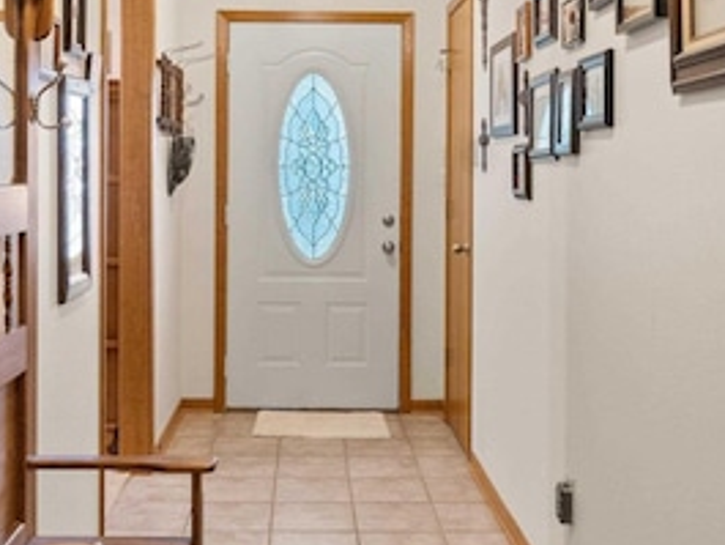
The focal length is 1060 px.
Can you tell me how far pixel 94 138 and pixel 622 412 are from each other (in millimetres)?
1817

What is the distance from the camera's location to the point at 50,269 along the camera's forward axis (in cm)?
274

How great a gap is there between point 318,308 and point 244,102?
118 cm

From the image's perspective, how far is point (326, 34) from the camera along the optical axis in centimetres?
563

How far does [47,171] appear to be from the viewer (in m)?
2.71

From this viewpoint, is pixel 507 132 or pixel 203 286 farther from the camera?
pixel 203 286

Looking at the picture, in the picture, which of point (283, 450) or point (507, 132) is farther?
point (283, 450)

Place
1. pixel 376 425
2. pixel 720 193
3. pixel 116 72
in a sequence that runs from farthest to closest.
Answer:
pixel 376 425, pixel 116 72, pixel 720 193

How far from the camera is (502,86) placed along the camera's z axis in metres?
3.94

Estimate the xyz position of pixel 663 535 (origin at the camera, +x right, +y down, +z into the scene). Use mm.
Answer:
(606, 525, 2231)

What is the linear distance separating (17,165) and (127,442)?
8.79 ft

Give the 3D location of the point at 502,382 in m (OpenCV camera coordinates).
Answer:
(0.51, 0.39, 3.97)

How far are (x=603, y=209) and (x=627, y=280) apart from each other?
256 mm

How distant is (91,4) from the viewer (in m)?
3.17

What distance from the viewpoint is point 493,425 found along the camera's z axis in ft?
13.6

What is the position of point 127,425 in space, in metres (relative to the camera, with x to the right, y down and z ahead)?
(-1.02, 0.65, 4.62)

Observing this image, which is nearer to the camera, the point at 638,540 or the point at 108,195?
the point at 638,540

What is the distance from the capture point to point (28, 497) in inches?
90.3

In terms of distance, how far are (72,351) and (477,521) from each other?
1745 mm

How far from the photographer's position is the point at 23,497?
2.26m

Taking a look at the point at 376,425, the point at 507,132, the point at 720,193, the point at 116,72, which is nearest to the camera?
the point at 720,193

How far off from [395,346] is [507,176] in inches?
84.0

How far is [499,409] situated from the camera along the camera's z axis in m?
4.03
